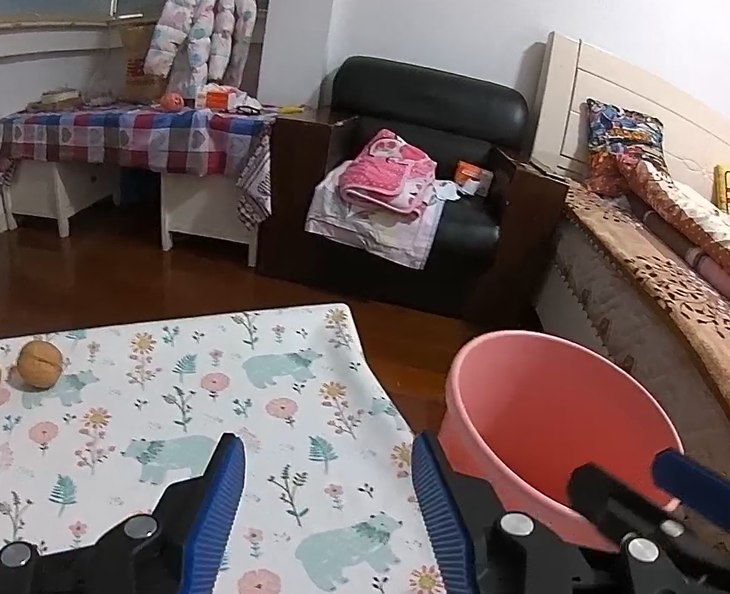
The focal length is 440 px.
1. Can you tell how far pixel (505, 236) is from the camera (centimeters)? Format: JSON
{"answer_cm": 126.9}
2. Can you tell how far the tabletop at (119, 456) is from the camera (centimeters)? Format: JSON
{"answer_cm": 23.8}
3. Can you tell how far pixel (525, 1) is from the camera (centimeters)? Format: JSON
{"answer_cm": 151.1}
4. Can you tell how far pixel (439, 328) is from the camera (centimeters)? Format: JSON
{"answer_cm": 137.2}
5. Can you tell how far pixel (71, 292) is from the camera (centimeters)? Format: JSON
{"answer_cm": 121.0}
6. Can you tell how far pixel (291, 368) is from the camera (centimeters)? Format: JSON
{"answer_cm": 35.1}
